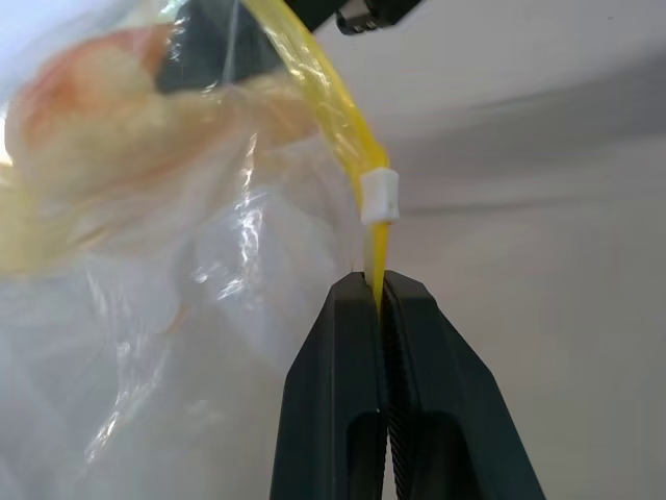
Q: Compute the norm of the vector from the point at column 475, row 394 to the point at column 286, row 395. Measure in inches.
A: 1.1 inches.
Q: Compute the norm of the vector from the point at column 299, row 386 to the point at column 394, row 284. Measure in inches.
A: 1.1 inches.
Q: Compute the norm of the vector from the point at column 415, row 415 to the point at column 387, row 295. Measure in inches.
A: 1.0 inches.
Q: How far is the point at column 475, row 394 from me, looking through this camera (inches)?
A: 2.5 inches.
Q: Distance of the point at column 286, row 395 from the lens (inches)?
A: 2.5 inches.
